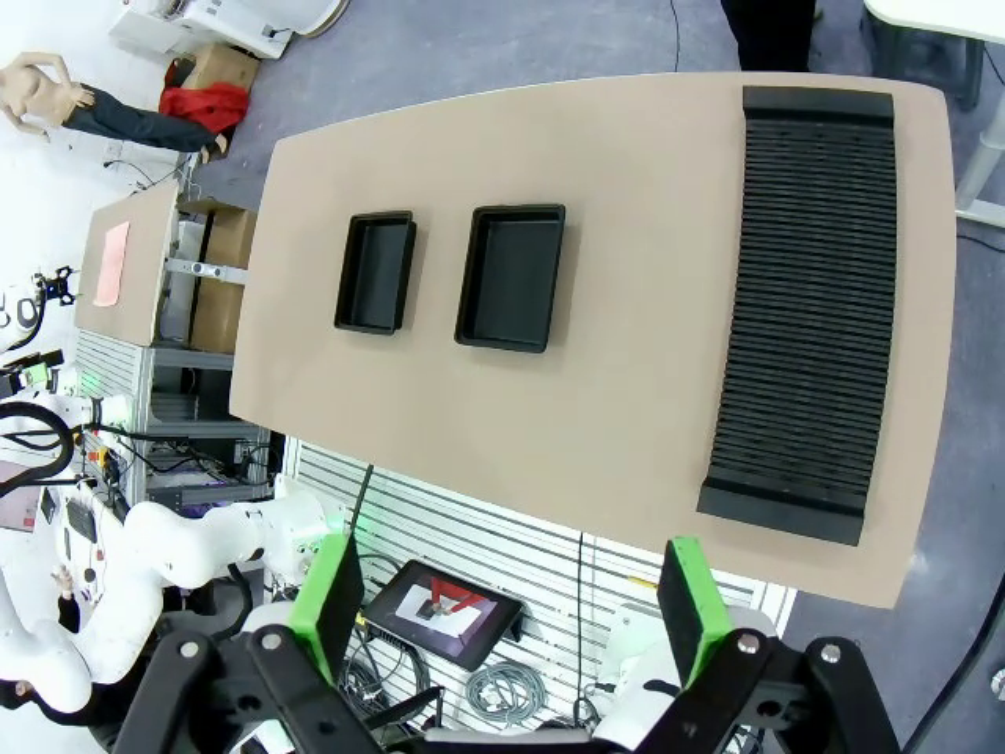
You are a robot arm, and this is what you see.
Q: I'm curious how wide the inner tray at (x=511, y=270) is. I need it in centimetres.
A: Around 12.6 centimetres, I'd say.
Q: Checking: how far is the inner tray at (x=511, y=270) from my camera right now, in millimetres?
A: Maybe 745 millimetres.
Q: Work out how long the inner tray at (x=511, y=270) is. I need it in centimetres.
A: I'd guess 19.0 centimetres.
